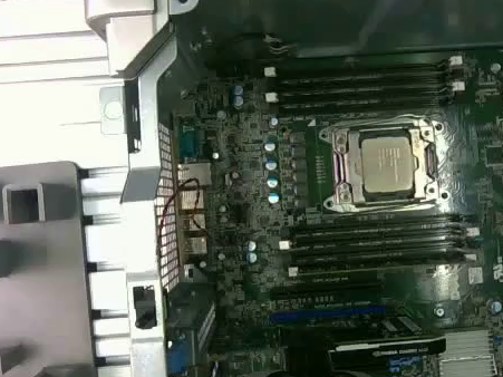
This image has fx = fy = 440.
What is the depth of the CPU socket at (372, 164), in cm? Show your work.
Actual size ≈ 8.4 cm
Opposite edges: (333, 167), (437, 160)
Apparent size = sqrt((437 - 333)^2 + (167 - 160)^2) = 104 px
Depth = focal length * actual size / apparent size = 440 * 8.4 / 104 = 35.5 cm
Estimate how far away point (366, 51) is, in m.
0.36
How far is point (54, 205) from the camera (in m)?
0.34
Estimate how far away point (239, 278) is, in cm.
35.4
